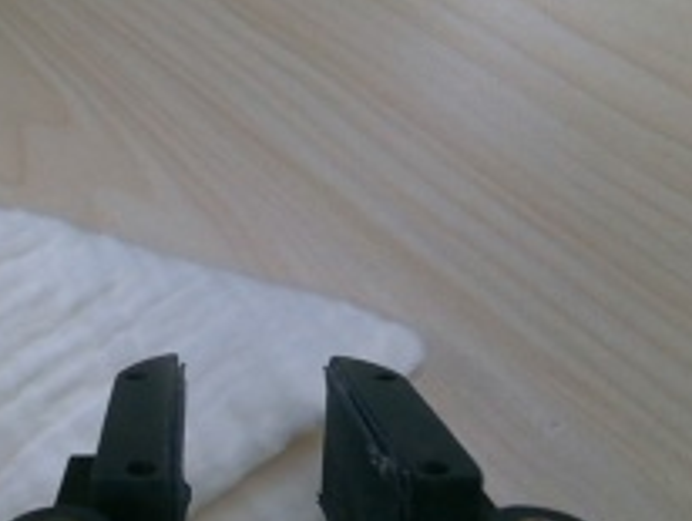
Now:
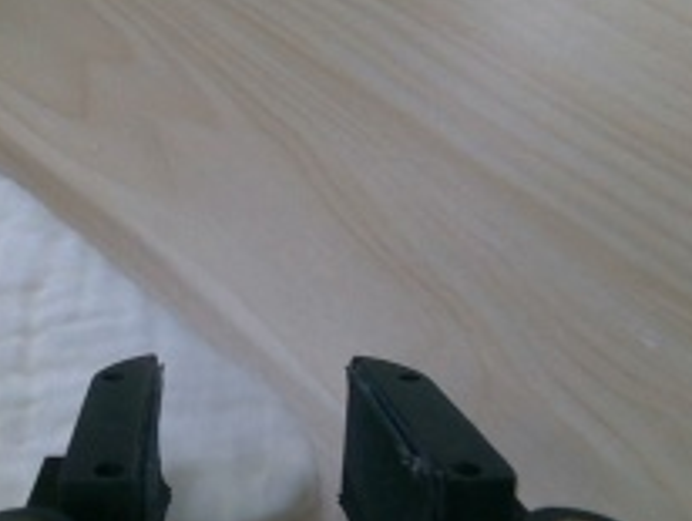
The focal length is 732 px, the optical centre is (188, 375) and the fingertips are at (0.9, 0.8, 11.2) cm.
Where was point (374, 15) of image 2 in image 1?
[304, 80]
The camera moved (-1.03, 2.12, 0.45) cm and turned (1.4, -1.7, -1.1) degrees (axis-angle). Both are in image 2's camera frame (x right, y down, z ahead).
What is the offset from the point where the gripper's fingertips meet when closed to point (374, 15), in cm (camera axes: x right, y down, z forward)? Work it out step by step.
Same point in image 1: (304, 80)
Lens distortion: small
Without the rotation = (304, 80) rotated by (-1.4, 1.7, 1.1) degrees = (331, 102)
Parallax in y = 102 − 15 = 87 px
Pixels from centre = 102 − 375 = -273 px
Depth = (focal length × move down − pixels from centre × move ahead) / parallax = (732 × 2.12 − (-273) × 0.45) / 87 = (1551.84 − (-122.85)) / 87 = 1674.69 / 87 = 19.2 cm
Right of the camera = (x − centre x) × depth / focal length = (374 − 188) × 19.2 / 732 = 4.9 cm
Down from the camera = (y − centre y) × depth / focal length = (15 − 375) × 19.2 / 732 = -9.4 cm
From the fingertips = (right, down, depth) − fingertips = (4.9, -9.4, 19.2) − (0.9, 0.8, 11.2) = (4.0, -10.2, 8.0) cm
Would the fingertips close on that exact spot? no
